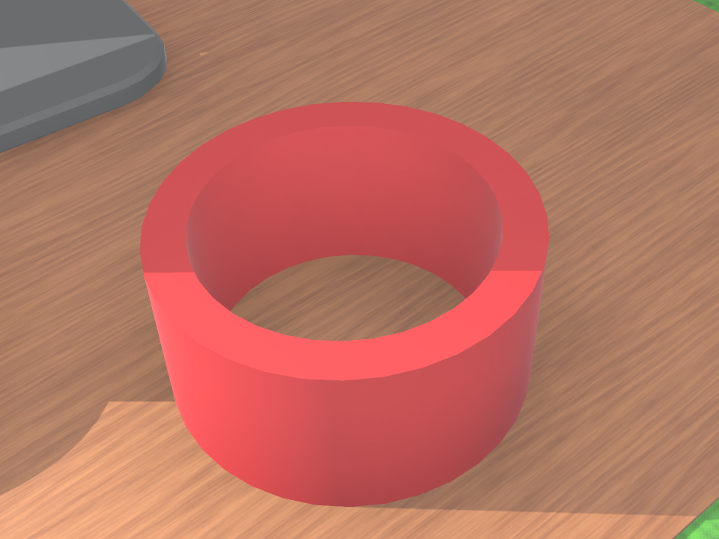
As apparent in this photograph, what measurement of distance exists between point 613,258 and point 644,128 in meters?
0.066

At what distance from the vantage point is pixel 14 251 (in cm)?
31.5

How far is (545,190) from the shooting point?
32.8 centimetres

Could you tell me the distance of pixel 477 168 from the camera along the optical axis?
0.859 ft

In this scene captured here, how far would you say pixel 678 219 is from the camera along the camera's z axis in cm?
31.7

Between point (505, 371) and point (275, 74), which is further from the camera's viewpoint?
point (275, 74)

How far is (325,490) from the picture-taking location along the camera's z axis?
0.244 m

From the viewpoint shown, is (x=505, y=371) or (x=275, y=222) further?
(x=275, y=222)

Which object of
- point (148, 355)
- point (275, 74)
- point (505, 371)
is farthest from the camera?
point (275, 74)

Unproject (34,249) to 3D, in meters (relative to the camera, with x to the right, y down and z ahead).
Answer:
(-0.099, -0.006, 0.315)

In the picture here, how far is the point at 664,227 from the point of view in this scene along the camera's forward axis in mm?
315

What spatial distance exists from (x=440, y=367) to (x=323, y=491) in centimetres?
4.8

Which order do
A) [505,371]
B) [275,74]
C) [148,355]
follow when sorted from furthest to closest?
[275,74]
[148,355]
[505,371]

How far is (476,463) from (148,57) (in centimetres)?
19.8

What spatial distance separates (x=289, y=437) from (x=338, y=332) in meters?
0.061

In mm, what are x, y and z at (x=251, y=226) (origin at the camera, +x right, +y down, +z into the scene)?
(-30, -12, 286)

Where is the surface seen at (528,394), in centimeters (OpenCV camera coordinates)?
(4.4, 3.3, 27.1)

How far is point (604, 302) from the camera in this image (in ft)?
0.962

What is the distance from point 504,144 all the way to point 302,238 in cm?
8.5

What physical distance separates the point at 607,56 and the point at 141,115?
0.170 m

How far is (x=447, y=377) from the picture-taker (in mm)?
223

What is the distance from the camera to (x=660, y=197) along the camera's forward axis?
32.4 cm
